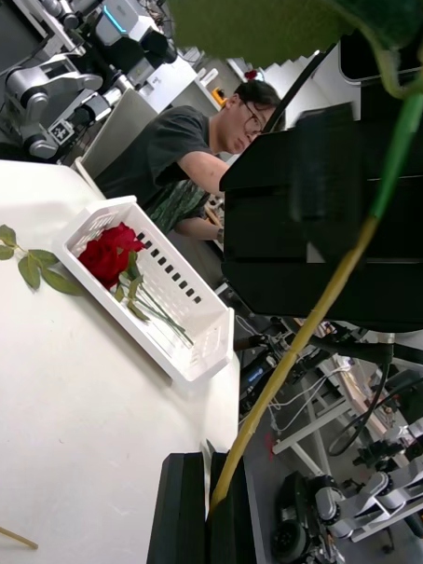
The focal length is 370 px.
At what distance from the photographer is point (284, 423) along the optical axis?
10.114 ft

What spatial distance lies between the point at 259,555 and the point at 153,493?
17.76 inches

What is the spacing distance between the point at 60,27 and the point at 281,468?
3.267 meters

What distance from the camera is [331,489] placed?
2.215 m

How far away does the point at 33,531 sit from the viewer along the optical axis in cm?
32.1

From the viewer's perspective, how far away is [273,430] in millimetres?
2915

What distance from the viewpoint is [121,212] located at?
2.534 feet

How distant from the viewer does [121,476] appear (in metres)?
0.442

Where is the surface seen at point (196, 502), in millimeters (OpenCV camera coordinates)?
(-4, 54, 88)

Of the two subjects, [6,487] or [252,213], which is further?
[6,487]

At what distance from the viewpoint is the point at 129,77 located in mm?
1936

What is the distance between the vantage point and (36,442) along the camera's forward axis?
381 mm

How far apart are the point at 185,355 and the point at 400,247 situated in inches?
27.04

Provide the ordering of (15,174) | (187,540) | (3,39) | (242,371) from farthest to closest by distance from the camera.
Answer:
(3,39) > (242,371) > (15,174) > (187,540)

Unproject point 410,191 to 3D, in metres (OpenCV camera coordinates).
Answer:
(0.059, -0.027, 0.109)

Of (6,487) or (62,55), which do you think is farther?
(62,55)

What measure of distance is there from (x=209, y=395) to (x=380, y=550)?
3.432 metres
